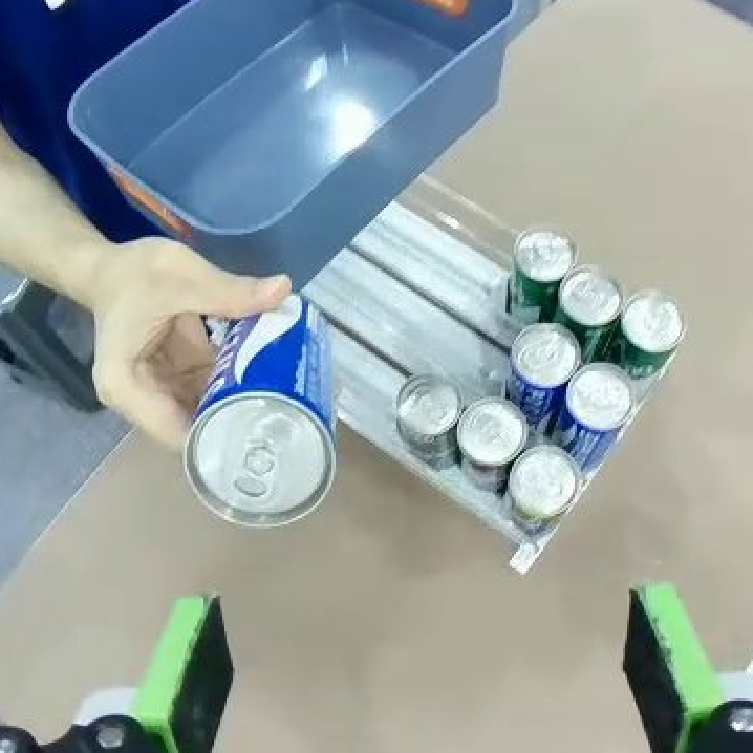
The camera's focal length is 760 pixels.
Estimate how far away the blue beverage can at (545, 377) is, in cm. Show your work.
True size ≈ 4.6 cm
Edge pixels: (510, 362), (566, 386)
Size in pixels = √((566 − 510)² + (386 − 362)²) = 61 px
Depth = focal length × true size ÷ size in pixels = 760 × 4.6 ÷ 61 = 57.3 cm
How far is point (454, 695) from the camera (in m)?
0.607
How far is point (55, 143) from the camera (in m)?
0.547
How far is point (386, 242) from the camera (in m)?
0.765
